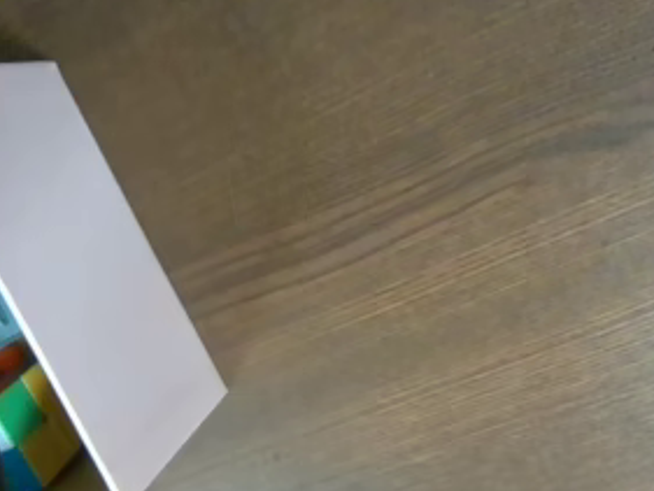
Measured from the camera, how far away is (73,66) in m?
0.371

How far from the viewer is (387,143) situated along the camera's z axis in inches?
13.40

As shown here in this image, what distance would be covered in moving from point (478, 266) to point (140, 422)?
0.528ft

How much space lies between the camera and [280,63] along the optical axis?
13.54 inches

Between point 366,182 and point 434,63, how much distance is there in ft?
0.204

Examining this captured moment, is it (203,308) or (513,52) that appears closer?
(513,52)

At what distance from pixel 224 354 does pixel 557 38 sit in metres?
0.221

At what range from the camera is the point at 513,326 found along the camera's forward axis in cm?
34.7

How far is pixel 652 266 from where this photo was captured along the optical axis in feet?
1.063

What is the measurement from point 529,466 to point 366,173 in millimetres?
160

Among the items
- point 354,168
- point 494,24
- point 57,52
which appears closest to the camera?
point 494,24

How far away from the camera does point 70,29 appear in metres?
0.366

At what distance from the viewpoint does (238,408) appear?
395 mm

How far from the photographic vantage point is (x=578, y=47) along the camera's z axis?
1.013ft

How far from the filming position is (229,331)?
0.386 meters

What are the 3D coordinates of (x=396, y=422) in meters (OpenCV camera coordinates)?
(0.035, 0.086, 0.375)

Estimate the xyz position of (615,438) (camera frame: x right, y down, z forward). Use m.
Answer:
(0.134, 0.089, 0.348)

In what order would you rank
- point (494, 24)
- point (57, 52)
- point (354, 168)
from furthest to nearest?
point (57, 52) → point (354, 168) → point (494, 24)

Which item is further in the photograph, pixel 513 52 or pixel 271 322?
pixel 271 322

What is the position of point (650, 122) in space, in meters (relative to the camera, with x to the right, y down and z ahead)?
(0.137, -0.052, 0.309)

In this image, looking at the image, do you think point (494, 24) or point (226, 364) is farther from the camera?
point (226, 364)

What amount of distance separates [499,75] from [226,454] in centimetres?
23.7

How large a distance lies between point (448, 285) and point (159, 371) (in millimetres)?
137
